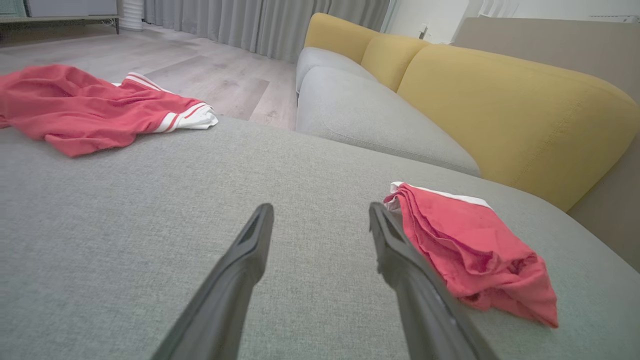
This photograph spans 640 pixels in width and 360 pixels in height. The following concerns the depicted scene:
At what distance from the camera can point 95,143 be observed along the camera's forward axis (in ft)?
0.818

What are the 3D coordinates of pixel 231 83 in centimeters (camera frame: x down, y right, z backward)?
(-82.7, -68.6, -186.7)

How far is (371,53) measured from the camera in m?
2.318

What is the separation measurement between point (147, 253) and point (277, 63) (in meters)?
3.387

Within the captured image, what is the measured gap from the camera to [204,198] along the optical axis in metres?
0.243

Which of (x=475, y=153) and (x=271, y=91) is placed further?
(x=271, y=91)

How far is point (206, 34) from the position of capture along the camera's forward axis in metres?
3.184

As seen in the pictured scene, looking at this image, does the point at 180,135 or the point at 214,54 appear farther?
the point at 214,54

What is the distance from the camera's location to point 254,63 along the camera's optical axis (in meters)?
2.751

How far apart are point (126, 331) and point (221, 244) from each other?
3.28 inches

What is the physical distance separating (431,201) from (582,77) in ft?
2.487

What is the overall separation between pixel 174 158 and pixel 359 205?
0.226 meters

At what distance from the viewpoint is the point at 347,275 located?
0.718 ft

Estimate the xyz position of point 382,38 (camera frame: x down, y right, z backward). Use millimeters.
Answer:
(-1370, 555, -2158)

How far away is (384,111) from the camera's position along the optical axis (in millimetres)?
843

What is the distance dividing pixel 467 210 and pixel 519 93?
0.735 m

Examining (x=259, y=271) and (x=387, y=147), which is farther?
(x=387, y=147)

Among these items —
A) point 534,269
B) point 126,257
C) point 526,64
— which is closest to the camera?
point 126,257

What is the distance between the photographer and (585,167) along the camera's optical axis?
666 mm

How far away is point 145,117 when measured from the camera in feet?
1.026

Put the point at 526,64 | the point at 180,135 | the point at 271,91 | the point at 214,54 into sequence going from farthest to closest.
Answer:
1. the point at 214,54
2. the point at 271,91
3. the point at 526,64
4. the point at 180,135

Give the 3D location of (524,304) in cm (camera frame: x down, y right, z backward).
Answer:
(10.8, 19.2, -22.2)

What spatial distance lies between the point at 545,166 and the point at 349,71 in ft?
4.074
